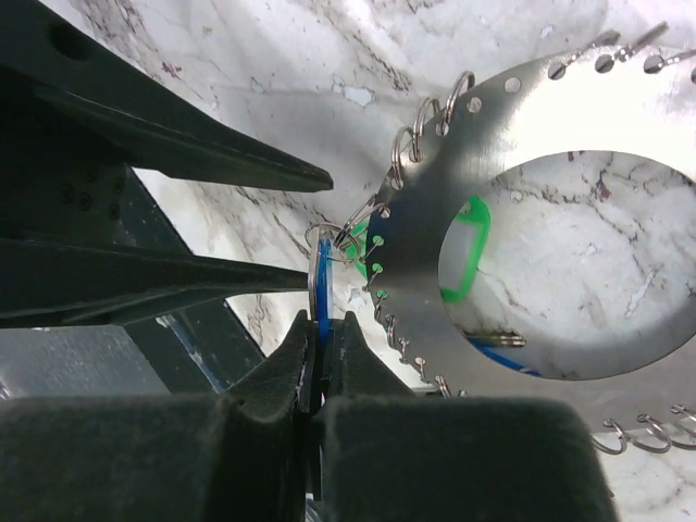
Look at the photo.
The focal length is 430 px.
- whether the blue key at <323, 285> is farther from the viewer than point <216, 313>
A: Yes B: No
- B
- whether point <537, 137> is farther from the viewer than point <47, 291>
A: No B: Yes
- B
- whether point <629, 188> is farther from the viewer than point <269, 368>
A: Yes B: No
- A
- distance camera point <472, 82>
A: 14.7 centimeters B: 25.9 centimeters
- A
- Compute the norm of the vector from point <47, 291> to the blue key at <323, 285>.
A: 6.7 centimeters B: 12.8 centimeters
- A
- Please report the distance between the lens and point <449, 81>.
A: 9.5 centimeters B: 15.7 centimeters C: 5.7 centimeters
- B
